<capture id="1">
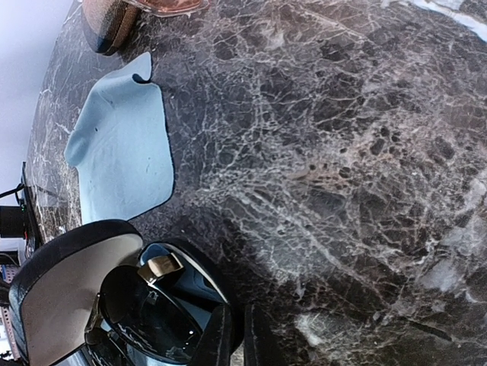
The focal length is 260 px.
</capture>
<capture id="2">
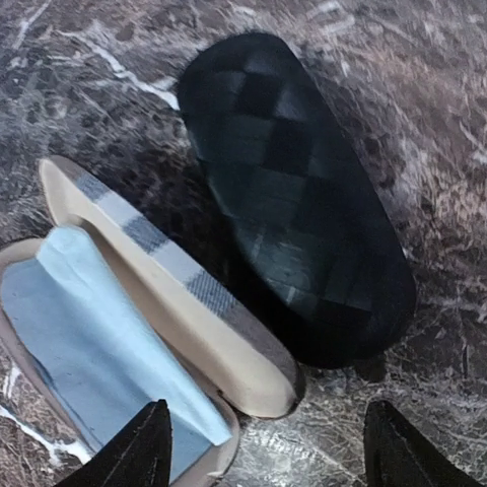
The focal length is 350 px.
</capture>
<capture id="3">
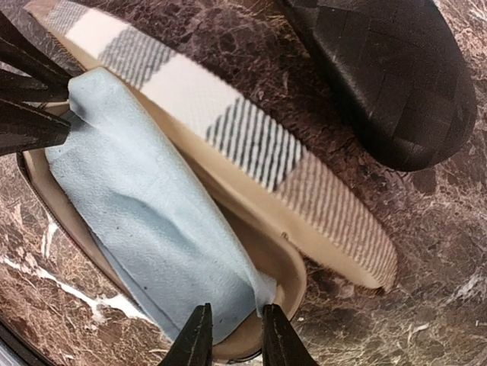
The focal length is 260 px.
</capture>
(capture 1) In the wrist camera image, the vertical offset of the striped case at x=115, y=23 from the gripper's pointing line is 5 inches up.
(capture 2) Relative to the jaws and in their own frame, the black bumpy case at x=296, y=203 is 0 inches right, 2 inches up and 2 inches forward.
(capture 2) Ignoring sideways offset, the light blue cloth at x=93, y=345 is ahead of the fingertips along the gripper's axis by 2 inches.
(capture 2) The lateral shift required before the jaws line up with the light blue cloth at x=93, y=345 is 3 inches left.
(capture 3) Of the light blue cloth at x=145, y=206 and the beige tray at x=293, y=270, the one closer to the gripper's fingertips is the beige tray.
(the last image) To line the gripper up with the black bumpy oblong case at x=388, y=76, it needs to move 2 inches right.
